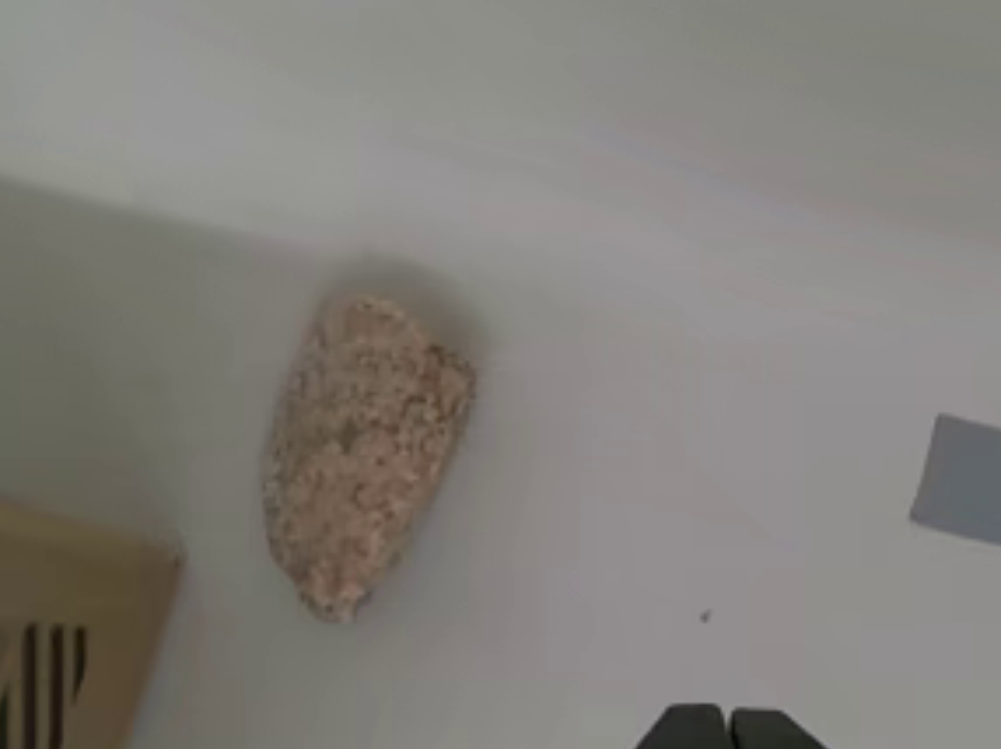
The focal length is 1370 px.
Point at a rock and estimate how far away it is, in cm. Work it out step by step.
Pixel: (365, 432)
Opposite edges: (291, 575), (418, 322)
Span in pixels = sqrt((418 - 291)**2 + (575 - 322)**2) = 283 px
True span ~ 6.2 cm
Distance = focal length * true span / span in pixels = 1370 * 6.2 / 283 = 30.0 cm
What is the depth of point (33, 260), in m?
0.325
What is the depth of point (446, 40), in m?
0.325
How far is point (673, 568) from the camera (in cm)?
31.0
